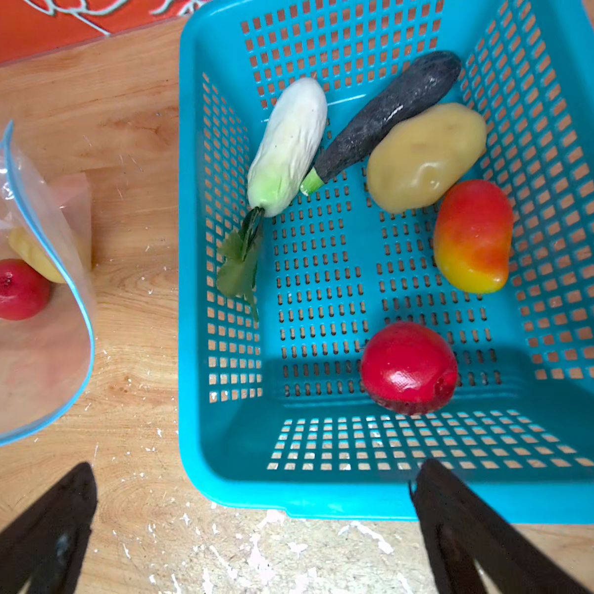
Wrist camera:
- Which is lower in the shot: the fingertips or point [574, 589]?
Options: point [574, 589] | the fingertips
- point [574, 589]
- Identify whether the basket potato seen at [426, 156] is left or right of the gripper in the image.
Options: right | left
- right
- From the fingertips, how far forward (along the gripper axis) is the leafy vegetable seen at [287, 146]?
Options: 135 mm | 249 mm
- 249 mm
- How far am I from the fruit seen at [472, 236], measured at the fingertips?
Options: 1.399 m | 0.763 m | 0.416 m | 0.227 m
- 0.227 m
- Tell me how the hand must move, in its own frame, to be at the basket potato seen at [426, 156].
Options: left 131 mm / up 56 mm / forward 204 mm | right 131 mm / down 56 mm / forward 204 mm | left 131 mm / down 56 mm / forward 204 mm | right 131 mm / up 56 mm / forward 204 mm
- right 131 mm / up 56 mm / forward 204 mm
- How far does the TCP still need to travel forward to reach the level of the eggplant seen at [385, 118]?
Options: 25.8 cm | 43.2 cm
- 25.8 cm
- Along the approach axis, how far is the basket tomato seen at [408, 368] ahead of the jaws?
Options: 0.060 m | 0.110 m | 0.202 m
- 0.110 m
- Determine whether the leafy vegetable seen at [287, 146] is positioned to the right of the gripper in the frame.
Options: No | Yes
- Yes
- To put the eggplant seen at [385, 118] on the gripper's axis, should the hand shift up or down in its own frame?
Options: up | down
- up
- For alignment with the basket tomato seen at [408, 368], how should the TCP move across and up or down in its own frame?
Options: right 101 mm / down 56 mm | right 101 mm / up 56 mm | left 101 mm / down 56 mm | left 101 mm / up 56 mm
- right 101 mm / down 56 mm
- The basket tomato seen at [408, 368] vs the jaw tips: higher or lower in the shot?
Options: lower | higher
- higher
